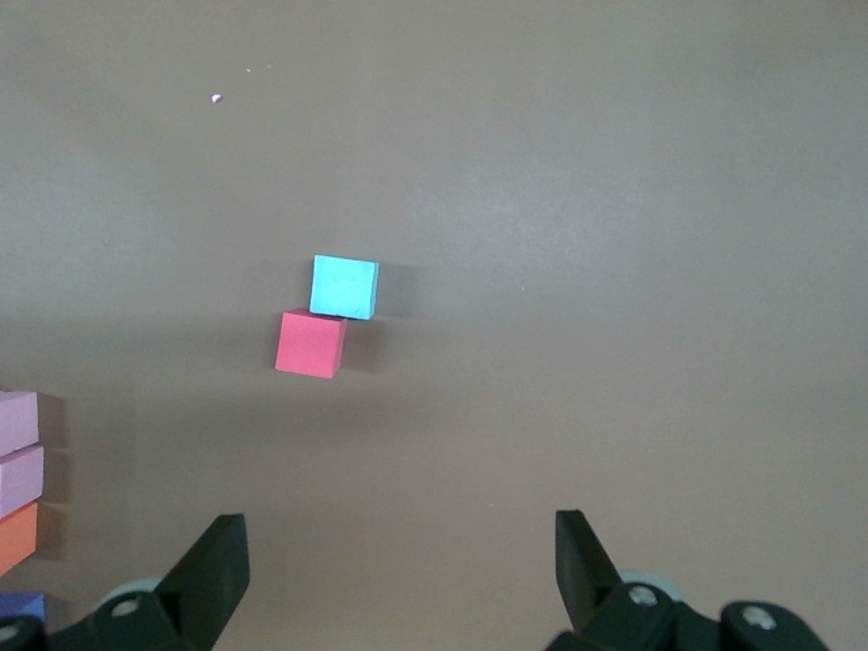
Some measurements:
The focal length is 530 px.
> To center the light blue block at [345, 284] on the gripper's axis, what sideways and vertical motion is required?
left by 7.9 cm and up by 6.1 cm
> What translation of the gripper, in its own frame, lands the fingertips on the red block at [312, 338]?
left by 11.3 cm, up by 0.5 cm and forward by 37.6 cm
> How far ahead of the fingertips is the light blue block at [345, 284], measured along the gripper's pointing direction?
about 37.7 cm
